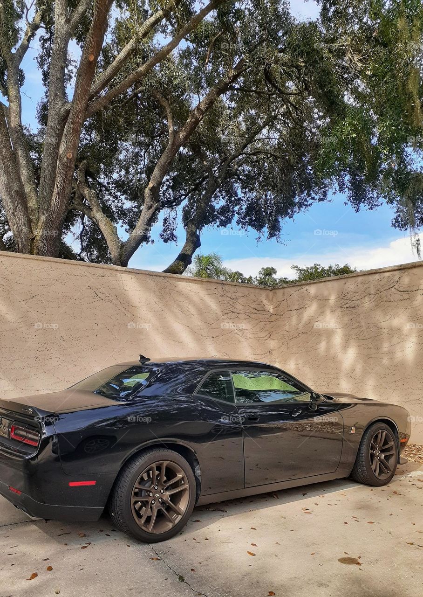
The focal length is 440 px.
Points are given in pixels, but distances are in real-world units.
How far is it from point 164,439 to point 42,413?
2.94ft

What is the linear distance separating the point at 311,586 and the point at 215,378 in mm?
1742

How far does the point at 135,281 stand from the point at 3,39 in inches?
296

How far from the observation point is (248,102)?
12.3m

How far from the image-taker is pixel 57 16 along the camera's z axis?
9750mm

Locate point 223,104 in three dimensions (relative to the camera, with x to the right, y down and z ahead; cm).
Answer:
(35, -565, 1292)

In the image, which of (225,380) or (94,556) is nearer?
(94,556)

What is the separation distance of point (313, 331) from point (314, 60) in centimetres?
579

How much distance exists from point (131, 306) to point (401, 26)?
255 inches

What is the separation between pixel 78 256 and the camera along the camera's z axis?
15758 millimetres

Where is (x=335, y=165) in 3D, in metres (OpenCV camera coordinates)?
(2.54, -2.72, 9.07)

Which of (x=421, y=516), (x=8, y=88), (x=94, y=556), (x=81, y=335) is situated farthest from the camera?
(x=8, y=88)

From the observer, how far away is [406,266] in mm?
7098

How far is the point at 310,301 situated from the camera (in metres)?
8.60

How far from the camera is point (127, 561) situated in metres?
2.92

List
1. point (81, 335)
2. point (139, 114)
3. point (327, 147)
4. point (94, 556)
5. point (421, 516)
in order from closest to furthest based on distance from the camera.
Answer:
point (94, 556), point (421, 516), point (81, 335), point (327, 147), point (139, 114)

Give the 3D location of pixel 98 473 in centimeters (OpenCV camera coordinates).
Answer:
(-77, 120, 303)

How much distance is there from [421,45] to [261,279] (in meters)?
19.5

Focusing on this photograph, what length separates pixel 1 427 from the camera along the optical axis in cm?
346

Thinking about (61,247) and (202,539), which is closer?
(202,539)

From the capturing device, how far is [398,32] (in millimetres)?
7770

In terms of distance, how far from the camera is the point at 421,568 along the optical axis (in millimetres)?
2932

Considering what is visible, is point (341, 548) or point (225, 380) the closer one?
point (341, 548)
